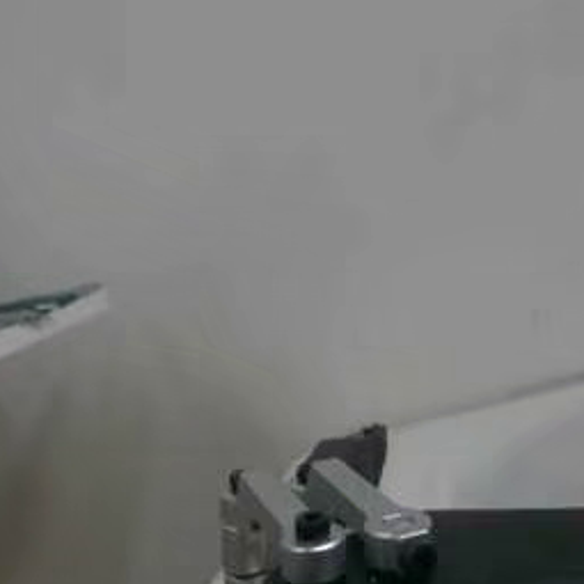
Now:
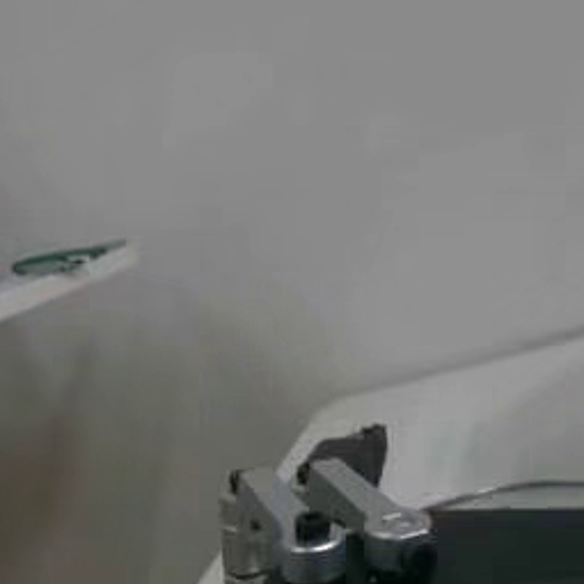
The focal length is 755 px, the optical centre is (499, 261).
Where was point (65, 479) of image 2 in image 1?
[32, 529]
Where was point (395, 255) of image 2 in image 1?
[378, 301]
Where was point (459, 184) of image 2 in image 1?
[445, 229]
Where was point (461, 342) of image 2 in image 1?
[446, 391]
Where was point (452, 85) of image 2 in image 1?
[438, 129]
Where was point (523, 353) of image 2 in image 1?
[509, 404]
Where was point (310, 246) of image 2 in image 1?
[291, 291]
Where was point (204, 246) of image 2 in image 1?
[182, 289]
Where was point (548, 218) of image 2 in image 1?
[536, 265]
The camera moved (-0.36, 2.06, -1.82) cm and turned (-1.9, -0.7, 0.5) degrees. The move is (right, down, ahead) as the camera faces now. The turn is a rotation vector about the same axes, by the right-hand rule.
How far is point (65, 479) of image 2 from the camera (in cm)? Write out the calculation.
Match in image 1: (32, 529)
Lens distortion: too large to triangulate
Estimated depth ≈ 81.7 cm
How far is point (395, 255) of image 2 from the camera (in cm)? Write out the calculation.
Match in image 1: (378, 301)
Lens distortion: small
Corrected for the turn = (378, 301) rotated by (1.9, 0.7, -0.5) degrees = (388, 277)
Shift in y = 277 - 255 = 22 px
Pixels from centre = 277 - 261 = 16 px
Depth = (focal length · move down - pixels from centre · move ahead) / shift = (755 · 2.06 - 16 · (-1.82)) / 22 = (1555.3 - (-29.12)) / 22 = 1584.42 / 22 = 72.0 cm
